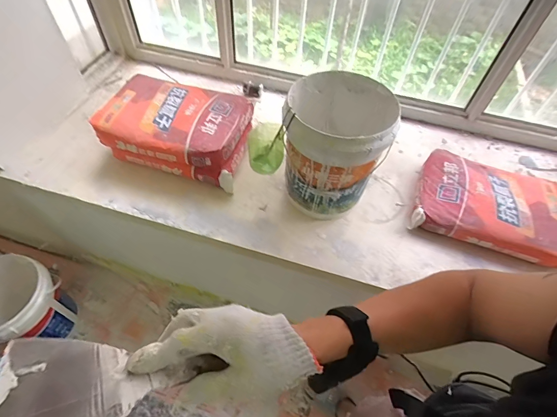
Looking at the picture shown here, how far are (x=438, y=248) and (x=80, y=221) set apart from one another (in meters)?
1.295

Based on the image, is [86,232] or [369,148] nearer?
[369,148]

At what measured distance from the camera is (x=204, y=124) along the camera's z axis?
3.418 feet

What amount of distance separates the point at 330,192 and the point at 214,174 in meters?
0.389

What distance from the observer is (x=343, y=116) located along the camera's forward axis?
1011 millimetres

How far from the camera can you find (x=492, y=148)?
52.47 inches

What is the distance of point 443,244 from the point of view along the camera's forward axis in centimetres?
101.9

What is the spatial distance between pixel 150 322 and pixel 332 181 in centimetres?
106.7

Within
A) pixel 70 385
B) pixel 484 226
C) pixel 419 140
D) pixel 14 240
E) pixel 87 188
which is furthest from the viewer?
pixel 14 240

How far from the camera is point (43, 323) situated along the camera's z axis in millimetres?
1185

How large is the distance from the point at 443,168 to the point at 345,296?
1.800ft

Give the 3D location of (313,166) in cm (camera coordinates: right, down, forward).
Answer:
(9.5, -11.2, 86.1)

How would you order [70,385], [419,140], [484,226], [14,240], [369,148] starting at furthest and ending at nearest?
[14,240]
[419,140]
[484,226]
[369,148]
[70,385]

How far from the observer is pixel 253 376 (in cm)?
28.3

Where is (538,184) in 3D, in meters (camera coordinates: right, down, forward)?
(0.907, -0.084, 1.123)

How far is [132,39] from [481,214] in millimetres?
1606

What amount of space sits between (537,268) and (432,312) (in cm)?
88.1

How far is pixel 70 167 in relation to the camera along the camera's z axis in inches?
44.64

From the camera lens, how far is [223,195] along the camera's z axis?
1094mm

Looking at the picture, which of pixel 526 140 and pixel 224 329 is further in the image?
pixel 526 140

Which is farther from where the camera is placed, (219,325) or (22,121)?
(22,121)

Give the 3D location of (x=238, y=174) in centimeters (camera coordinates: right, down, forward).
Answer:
(-13.8, -11.9, 111.3)

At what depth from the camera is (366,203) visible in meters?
1.088
